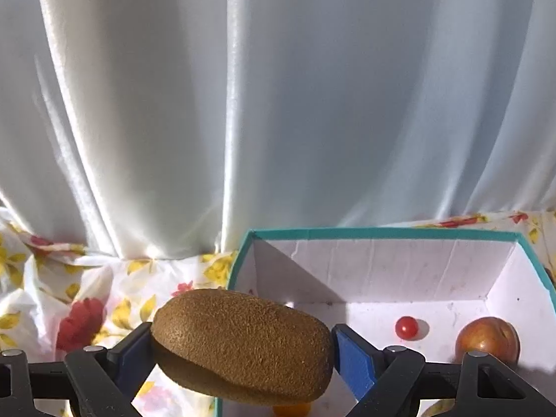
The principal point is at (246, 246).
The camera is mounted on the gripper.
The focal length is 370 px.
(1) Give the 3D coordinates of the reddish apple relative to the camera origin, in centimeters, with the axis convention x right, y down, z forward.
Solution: (22.9, 9.4, 28.4)
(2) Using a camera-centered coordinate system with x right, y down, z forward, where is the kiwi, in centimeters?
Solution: (0.0, 3.7, 12.3)
